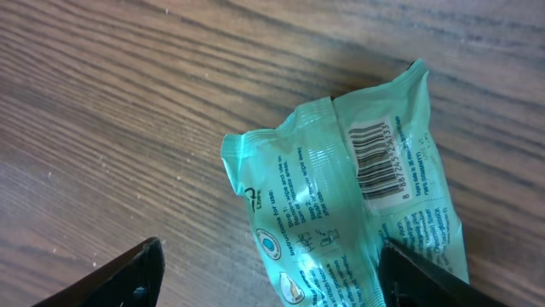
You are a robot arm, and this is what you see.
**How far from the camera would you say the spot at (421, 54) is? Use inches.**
3.7 inches

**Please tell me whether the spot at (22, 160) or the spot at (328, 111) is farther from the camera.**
the spot at (22, 160)

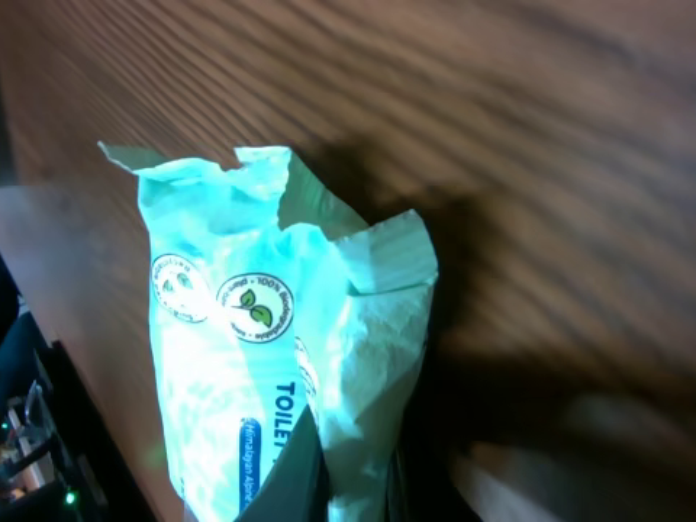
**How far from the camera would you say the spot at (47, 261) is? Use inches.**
13.8 inches

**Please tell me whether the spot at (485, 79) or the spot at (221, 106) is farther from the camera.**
the spot at (221, 106)

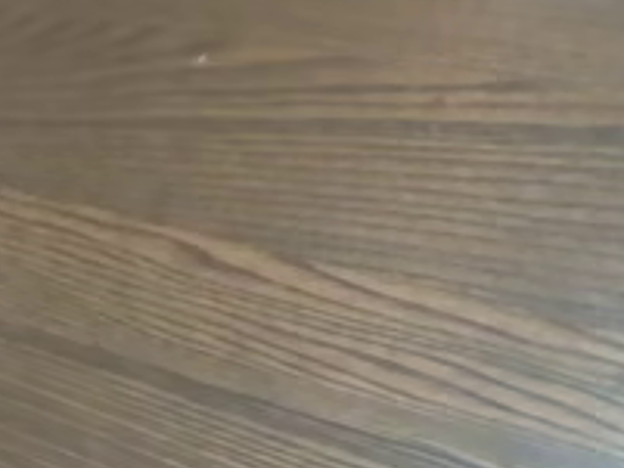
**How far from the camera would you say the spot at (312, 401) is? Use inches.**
18.4 inches

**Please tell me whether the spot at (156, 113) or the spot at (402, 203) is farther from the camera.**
the spot at (156, 113)

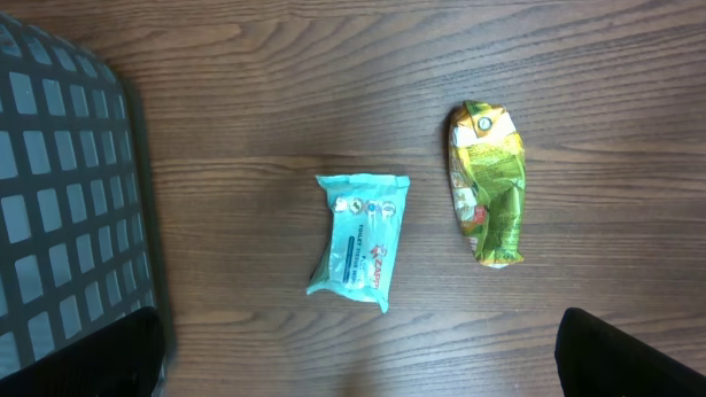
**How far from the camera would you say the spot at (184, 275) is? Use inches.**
15.5 inches

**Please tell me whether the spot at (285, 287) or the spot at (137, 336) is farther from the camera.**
the spot at (285, 287)

